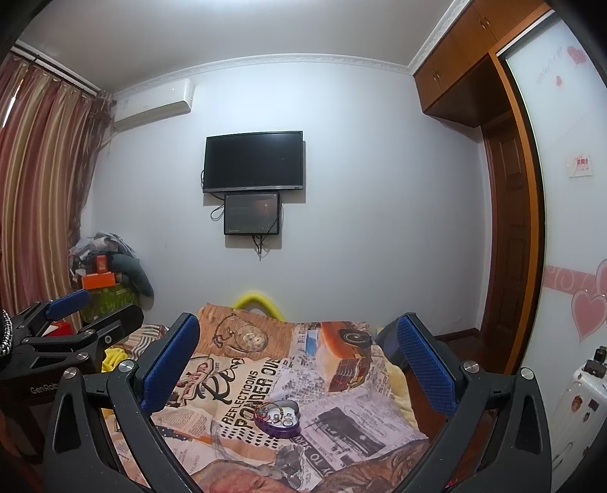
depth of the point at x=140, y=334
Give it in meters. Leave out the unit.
1.047

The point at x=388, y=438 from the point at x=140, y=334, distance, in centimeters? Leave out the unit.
128.7

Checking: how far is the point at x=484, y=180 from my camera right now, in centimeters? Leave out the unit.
160.0

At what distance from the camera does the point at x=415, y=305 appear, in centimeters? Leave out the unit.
170.5

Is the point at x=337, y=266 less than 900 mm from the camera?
No.

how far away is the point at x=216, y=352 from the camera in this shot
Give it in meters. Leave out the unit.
0.744

